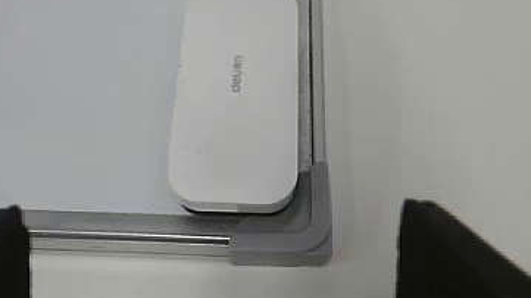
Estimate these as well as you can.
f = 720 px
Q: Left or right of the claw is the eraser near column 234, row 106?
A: Right, I think.
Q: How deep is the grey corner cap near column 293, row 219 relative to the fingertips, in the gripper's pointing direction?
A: 17.9 cm from the fingertips.
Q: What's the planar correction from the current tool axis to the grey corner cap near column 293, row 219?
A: Shift 4.1 cm right and 11.2 cm down.
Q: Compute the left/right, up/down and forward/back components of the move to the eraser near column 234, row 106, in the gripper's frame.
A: Move the gripper 1.6 cm right, 7.5 cm down and 22.3 cm forward.
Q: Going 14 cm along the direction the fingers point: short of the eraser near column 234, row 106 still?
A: Yes.
